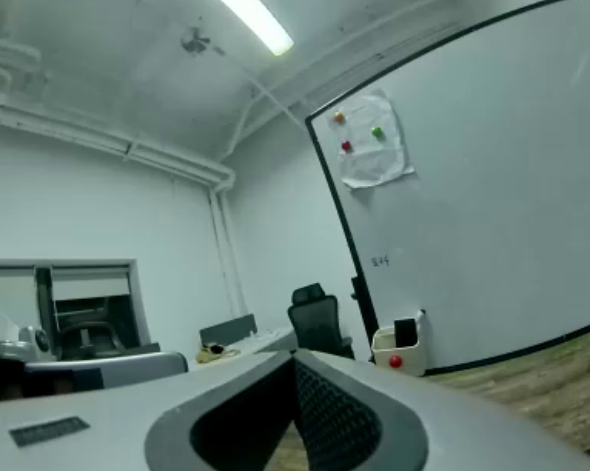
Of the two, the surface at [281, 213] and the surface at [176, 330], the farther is the surface at [281, 213].
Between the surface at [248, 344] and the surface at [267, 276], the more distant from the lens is the surface at [267, 276].
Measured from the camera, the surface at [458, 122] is 0.52 meters away.
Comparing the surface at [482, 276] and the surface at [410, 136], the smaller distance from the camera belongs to the surface at [482, 276].
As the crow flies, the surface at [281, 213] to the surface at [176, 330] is 1.76 meters.
